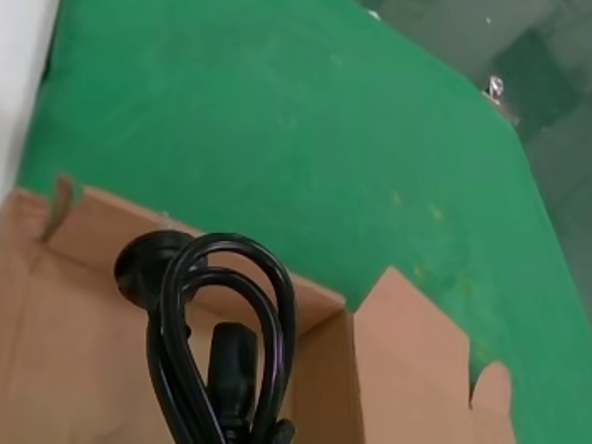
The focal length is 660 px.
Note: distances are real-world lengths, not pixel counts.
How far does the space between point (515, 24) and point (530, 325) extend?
378.9 cm

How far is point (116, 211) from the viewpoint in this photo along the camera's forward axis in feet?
1.066

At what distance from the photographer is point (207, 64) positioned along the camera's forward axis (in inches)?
21.31

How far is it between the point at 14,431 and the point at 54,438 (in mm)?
19

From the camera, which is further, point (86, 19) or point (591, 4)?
point (591, 4)

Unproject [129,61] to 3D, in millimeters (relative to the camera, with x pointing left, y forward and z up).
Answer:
(123, 481, 119)

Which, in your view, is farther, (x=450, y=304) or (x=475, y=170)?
(x=475, y=170)

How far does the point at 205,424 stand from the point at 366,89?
1.935 ft

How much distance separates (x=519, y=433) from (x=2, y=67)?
472mm

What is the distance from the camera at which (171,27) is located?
53.9cm

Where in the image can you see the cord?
(217, 344)

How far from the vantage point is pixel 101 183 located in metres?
0.397

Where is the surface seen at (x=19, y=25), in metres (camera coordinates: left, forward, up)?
(0.198, 0.459, 0.142)

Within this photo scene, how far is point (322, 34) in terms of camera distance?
2.325ft

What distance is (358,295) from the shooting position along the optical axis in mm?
501

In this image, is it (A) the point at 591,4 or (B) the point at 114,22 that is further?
(A) the point at 591,4

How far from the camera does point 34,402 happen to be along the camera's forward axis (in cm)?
29.1

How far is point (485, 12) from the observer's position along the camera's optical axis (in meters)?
3.828
